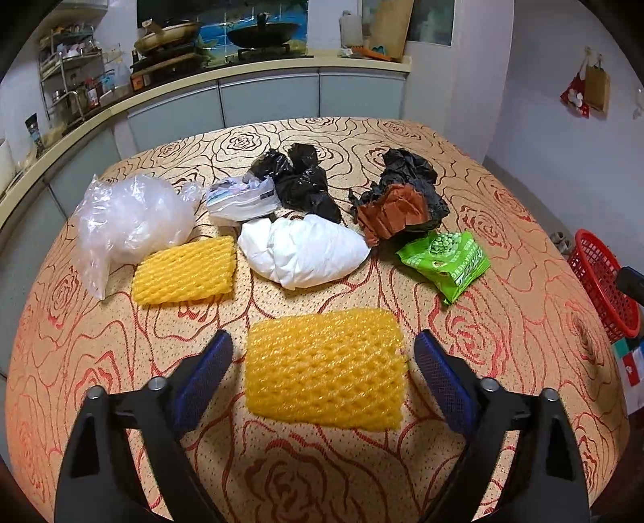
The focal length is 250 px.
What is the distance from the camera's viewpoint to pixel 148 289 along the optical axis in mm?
136

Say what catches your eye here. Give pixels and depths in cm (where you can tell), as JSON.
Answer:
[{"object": "rose-patterned tablecloth", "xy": [502, 256], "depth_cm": 17.9}, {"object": "red basket", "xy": [604, 282]}]

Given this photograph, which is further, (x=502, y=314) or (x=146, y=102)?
(x=146, y=102)

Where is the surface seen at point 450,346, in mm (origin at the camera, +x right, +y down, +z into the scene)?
(78, 48, 131)

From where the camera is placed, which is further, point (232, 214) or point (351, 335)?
point (232, 214)

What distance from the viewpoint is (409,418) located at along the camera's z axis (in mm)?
106

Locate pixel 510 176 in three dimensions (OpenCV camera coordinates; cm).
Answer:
(167.6, -81.2, 161.4)

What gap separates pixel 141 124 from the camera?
1.988ft

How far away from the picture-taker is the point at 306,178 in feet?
0.59

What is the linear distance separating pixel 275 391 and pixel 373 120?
0.44 meters

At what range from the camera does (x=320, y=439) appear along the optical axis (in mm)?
100

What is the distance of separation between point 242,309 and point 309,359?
6.1 cm

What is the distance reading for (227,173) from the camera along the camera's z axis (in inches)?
10.08

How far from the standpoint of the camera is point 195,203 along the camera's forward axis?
0.20 meters

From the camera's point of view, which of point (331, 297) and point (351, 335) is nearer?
point (351, 335)

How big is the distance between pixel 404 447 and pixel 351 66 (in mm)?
1041

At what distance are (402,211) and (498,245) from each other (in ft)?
0.42

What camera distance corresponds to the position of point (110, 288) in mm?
153
